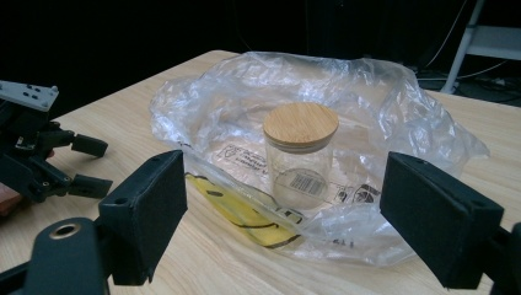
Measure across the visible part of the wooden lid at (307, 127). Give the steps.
Actual size ~ 6.4 cm
Endpoints: (263, 127), (337, 127)
Size in pixels = 337 - 263 = 74 px
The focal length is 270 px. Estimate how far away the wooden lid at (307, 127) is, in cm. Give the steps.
Depth = focal length * actual size / size in pixels = 270 * 6.4 / 74 = 23.4 cm
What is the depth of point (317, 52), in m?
1.769
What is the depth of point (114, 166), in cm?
36.5
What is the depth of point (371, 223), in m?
0.190
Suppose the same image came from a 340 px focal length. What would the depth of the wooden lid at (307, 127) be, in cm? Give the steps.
Depth = focal length * actual size / size in pixels = 340 * 6.4 / 74 = 29.4 cm
